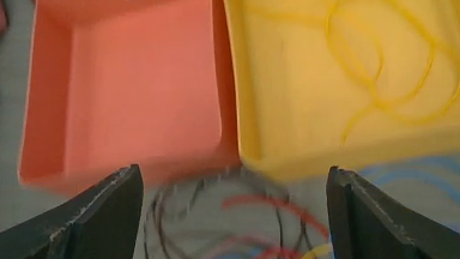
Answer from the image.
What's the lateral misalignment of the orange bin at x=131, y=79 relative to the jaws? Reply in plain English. Around 109 mm left.
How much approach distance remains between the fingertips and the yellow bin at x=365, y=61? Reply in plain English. About 213 mm.
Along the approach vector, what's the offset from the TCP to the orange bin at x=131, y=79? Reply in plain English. Around 249 mm forward.
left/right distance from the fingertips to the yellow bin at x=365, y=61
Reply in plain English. Best guess: 104 mm right.
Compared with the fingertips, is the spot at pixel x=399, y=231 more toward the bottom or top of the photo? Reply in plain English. The spot at pixel x=399, y=231 is nearer the bottom of the photo than the fingertips.
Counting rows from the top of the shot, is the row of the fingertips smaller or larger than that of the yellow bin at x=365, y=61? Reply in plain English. The row number is larger for the fingertips.
